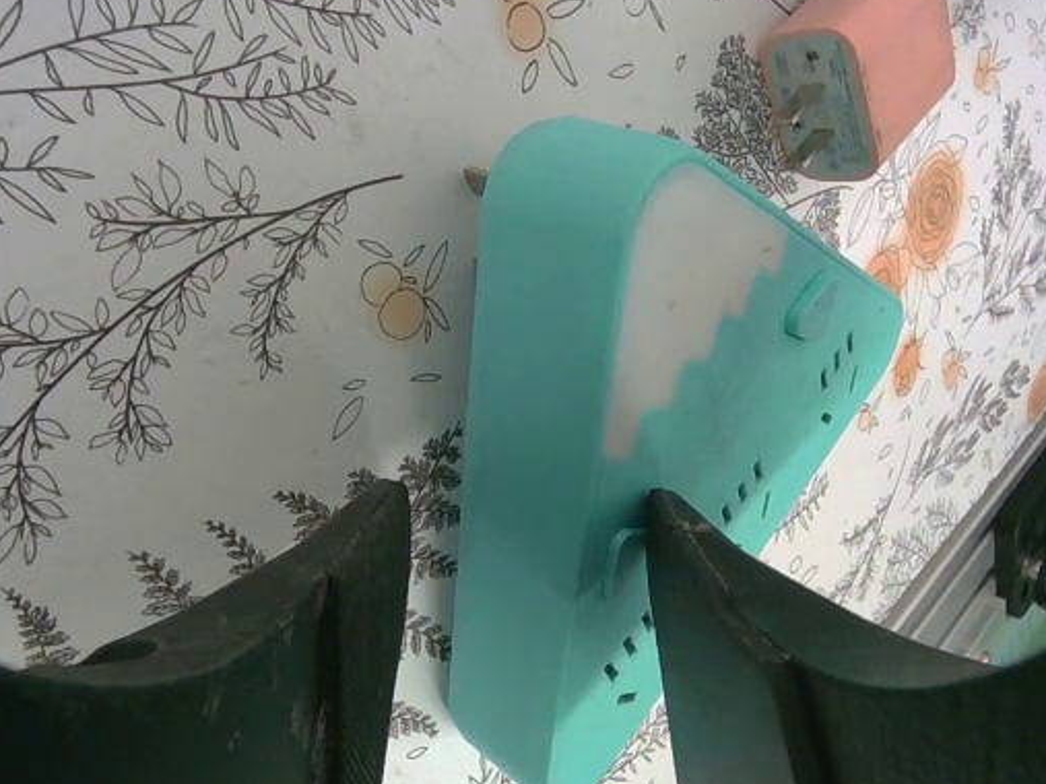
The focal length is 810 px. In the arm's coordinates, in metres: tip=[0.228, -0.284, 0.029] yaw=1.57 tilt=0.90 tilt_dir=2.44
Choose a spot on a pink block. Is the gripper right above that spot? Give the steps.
Pink block: pixel (859, 52)
Spot straight below the gripper: (522, 501)
Offset right in the image ≈ 0.096 m
Offset up in the image ≈ 0.088 m
Image right, in the arm's axes = (cos(yaw), sin(yaw)) = (cos(1.57), sin(1.57)) = (0.001, 1.000)
Image up, in the arm's axes = (-sin(yaw), cos(yaw)) = (-1.000, 0.001)
Move = offset right × image right + offset up × image up = 0.096 × (0.001, 1.000) + 0.088 × (-1.000, 0.001) = (-0.088, 0.096) m
New position = tip + move = (0.228, -0.284) + (-0.088, 0.096) = (0.140, -0.188) m
Distance to move = √((-0.088)² + 0.096²) = 0.130 m
Lined up (within 0.02 m)? 0.130 ≥ 0.02, so no
